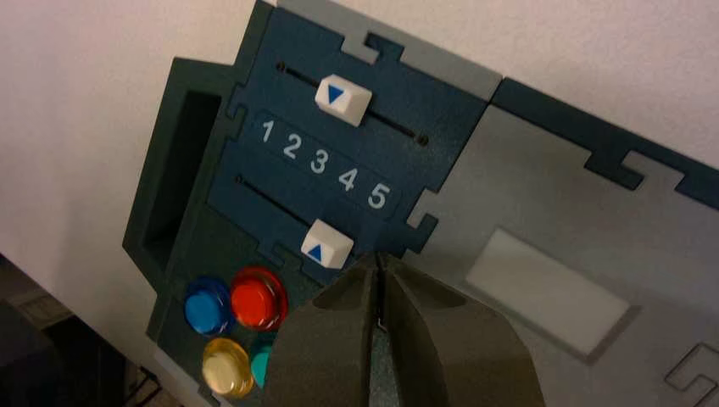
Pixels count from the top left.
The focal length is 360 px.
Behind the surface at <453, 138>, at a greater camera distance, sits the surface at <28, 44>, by 0.23 m.
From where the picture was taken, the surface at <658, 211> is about 0.11 m away.
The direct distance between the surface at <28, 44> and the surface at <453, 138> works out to 0.45 m.
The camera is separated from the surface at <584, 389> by 0.13 m.
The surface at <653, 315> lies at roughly 0.12 m from the camera.
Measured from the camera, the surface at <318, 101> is 0.13 m away.
